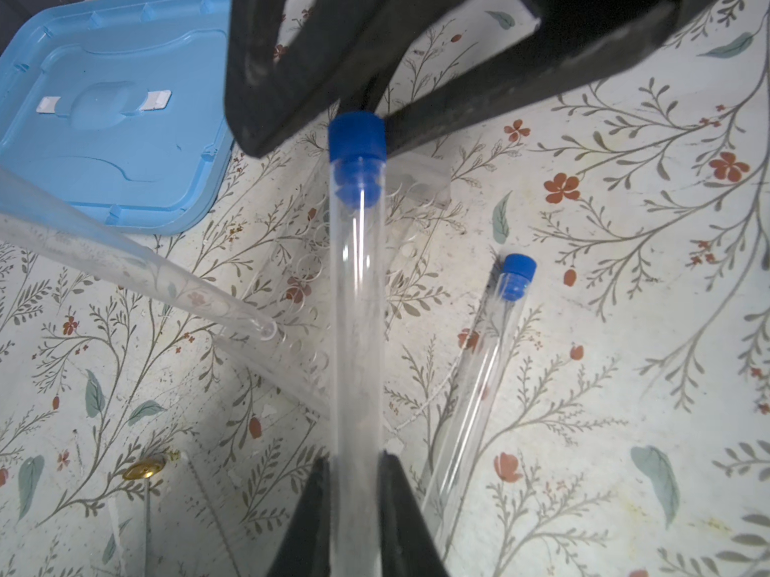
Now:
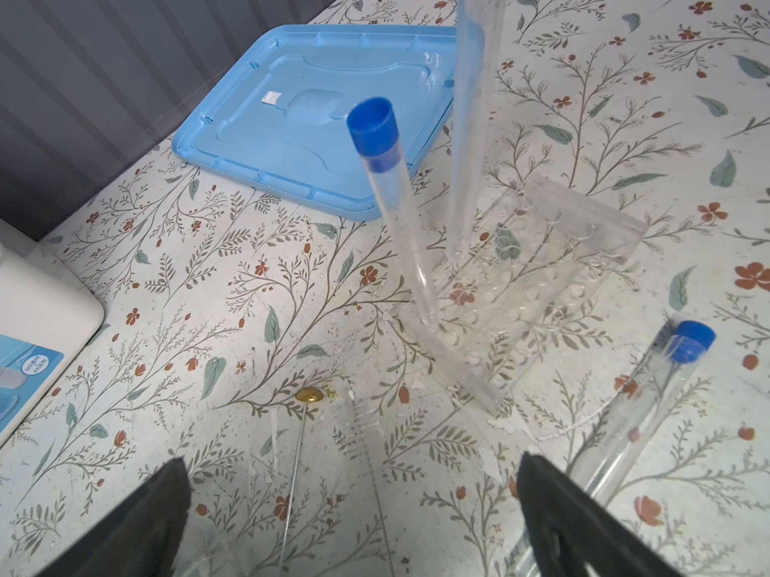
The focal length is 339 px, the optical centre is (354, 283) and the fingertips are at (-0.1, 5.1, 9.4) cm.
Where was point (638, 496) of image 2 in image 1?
[496, 456]
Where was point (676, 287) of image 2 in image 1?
[497, 219]
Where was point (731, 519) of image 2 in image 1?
[577, 446]
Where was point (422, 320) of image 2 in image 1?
[258, 335]
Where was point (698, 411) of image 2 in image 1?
[534, 345]
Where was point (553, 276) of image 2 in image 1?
[384, 241]
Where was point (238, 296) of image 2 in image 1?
[47, 370]
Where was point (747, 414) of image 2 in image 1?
[574, 333]
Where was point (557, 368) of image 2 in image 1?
[403, 342]
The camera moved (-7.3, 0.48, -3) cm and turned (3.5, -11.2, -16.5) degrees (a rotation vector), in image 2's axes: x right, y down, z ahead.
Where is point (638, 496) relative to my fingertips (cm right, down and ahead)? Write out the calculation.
Match in image 1: (496, 456)
Lens distortion: small
Corrected for the turn = (496, 456) rotated by (-3.5, 11.2, 16.5) degrees = (520, 550)
Shift in x = 520 - 638 = -118 px
Pixels from centre = 520 - 354 = 166 px
Depth = (focal length * move right - pixels from centre * move ahead) / shift = (339 * (-7.3) - 166 * (-3)) / (-118) = (-2474.7 - (-498)) / (-118) = -1976.7 / (-118) = 16.8 cm
Right of the camera ≈ 14.2 cm
Down from the camera ≈ 10.0 cm
From the fingertips = (right, down, depth) - fingertips = (14.2, 10.0, 16.8) - (-0.1, 5.1, 9.4) = (14.3, 4.9, 7.4) cm
Between the fingers? no
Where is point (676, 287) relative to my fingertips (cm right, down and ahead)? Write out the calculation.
Match in image 1: (497, 219)
Lens distortion: small
Corrected for the turn = (497, 219) rotated by (-3.5, 11.2, 16.5) degrees = (592, 292)
Shift in x = 592 - 676 = -84 px
Pixels from centre = 592 - 354 = 238 px
Depth = (focal length * move right - pixels from centre * move ahead) / shift = (339 * (-7.3) - 238 * (-3)) / (-84) = (-2474.7 - (-714)) / (-84) = -1760.7 / (-84) = 21.0 cm
Right of the camera = (x - centre x) * depth / focal length = (676 - 354) * 21.0 / 339 = 19.9 cm
Down from the camera = (y - centre y) * depth / focal length = (287 - 283) * 21.0 / 339 = 0.2 cm
From the fingertips = (right, down, depth) - fingertips = (19.9, 0.2, 21.0) - (-0.1, 5.1, 9.4) = (20.0, -4.9, 11.6) cm
Between the fingers? no
